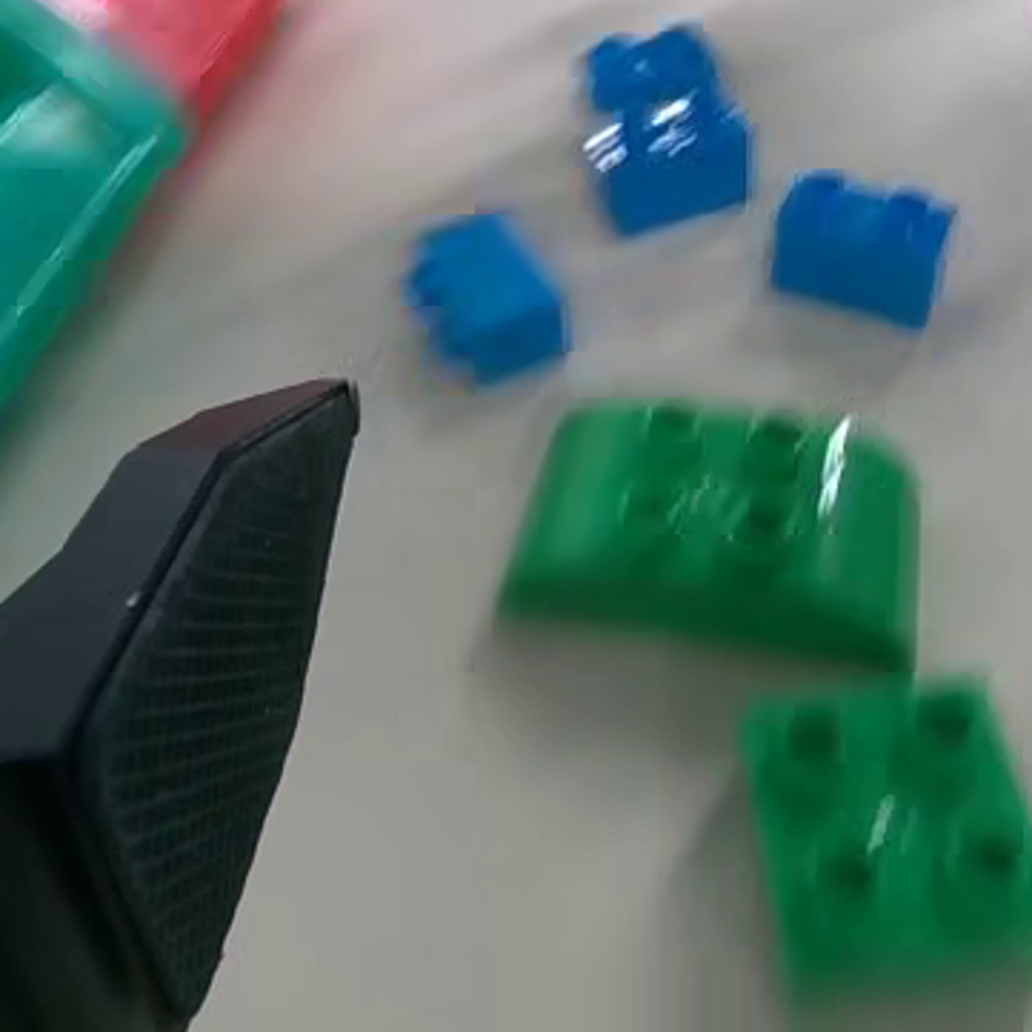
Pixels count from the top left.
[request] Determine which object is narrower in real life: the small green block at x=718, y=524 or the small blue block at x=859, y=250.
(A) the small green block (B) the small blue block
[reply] B
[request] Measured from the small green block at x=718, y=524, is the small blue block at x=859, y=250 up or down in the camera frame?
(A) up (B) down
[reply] A
